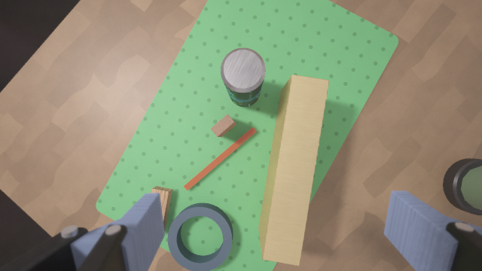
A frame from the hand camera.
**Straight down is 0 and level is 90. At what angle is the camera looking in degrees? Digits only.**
2

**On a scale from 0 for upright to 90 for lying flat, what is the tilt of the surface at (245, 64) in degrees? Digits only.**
90

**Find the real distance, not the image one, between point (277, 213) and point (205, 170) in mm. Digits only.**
150

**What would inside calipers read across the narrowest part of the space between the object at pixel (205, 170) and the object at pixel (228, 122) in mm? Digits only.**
21

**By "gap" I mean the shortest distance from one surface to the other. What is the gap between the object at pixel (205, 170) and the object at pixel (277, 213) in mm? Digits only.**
29

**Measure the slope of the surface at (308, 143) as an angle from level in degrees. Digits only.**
0

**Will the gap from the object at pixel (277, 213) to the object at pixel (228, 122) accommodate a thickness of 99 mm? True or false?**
false

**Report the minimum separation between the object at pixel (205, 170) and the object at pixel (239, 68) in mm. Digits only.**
35

